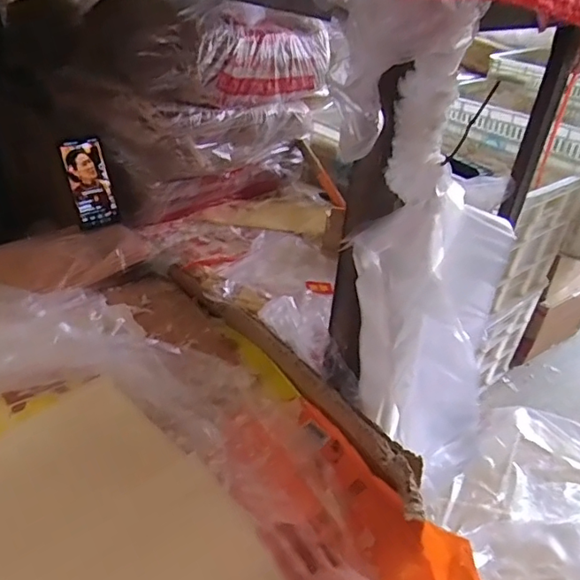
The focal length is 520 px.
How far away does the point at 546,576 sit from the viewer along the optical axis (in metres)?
0.742

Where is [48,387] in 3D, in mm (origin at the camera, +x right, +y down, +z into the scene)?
(-303, 123, 653)

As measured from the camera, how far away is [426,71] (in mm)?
414

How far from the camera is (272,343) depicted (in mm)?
672

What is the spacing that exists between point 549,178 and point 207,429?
1062 mm

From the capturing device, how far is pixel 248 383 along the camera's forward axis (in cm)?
67.6

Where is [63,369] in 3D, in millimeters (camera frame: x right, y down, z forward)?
(-290, 101, 664)

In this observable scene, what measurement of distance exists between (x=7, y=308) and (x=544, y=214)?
1.028 m

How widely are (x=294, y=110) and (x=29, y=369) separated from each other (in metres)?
0.711

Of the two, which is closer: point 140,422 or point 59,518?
point 59,518

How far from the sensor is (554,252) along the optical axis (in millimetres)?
1327

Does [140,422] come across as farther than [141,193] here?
No

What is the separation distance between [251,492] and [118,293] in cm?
42.0

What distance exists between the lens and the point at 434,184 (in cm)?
47.3

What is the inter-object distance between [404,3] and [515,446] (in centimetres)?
81.5

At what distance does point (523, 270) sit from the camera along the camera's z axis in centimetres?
119.6

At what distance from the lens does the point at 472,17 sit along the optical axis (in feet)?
1.298

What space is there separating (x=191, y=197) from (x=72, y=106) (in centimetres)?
26.8

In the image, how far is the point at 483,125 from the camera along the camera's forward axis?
138.5 centimetres

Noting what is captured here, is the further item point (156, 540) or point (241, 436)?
point (241, 436)

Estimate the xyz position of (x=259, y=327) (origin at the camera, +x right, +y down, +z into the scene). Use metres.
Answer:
(-0.040, 0.050, 0.691)

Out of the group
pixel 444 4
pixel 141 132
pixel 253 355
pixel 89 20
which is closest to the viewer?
pixel 444 4

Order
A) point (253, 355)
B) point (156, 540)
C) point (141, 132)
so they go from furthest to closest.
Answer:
point (141, 132)
point (253, 355)
point (156, 540)
